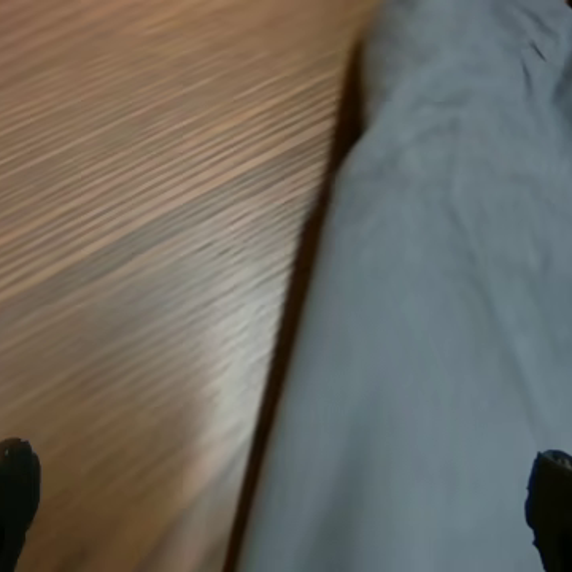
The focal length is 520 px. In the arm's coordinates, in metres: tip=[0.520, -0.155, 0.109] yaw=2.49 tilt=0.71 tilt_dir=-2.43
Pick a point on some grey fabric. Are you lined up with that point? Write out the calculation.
Grey fabric: at (550, 301)
Spot straight below the gripper: (231, 438)
Gap right in the picture ~ 0.148 m
Gap up in the picture ~ 0.063 m
Picture right, in the arm's axes = (cos(yaw), sin(yaw)) = (cos(2.49), sin(2.49)) = (-0.795, 0.606)
Picture up, in the arm's axes = (-sin(yaw), cos(yaw)) = (-0.606, -0.795)
Move = gap right * picture right + gap up * picture up = 0.148 * (-0.795, 0.606) + 0.063 * (-0.606, -0.795) = (-0.156, 0.040) m
Goal = tip + move = (0.520, -0.155) + (-0.156, 0.040) = (0.364, -0.115) m
Length of the move = sqrt((-0.156)**2 + 0.040**2) = 0.161 m
Lined up (within 0.02 m)? 0.161 >= 0.02, so no
